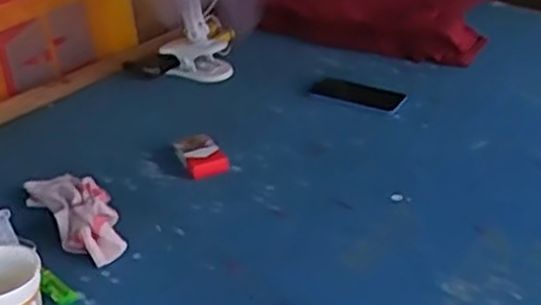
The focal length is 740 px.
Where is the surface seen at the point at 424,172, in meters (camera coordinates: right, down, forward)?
(0.236, 0.030, 1.127)

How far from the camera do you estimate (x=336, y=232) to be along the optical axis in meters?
1.004

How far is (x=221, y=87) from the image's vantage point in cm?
143.1

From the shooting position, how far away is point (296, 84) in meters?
1.455

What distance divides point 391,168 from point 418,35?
16.86 inches

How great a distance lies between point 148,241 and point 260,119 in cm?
38.3

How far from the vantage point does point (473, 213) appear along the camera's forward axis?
3.364 feet

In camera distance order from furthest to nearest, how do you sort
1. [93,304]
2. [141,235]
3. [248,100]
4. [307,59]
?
1. [307,59]
2. [248,100]
3. [141,235]
4. [93,304]

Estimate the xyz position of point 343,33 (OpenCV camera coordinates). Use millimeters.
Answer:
(156, -256, 1600)

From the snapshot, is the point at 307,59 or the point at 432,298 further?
the point at 307,59

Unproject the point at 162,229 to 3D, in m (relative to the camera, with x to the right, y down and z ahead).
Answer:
(-0.148, 0.107, 1.033)

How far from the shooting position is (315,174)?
1.144 metres

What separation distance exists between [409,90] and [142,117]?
48.8cm

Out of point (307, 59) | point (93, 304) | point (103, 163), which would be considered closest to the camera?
point (93, 304)

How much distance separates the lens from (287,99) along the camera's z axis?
1.397 meters

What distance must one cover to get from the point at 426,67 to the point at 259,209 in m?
0.558

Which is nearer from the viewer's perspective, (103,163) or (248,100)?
(103,163)

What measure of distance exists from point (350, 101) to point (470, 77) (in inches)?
8.97

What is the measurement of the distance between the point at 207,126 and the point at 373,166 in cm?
29.0

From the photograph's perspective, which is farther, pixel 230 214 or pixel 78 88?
pixel 78 88

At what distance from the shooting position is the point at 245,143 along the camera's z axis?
1.242m

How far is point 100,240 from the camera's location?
971mm

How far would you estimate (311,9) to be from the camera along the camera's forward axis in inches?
68.38
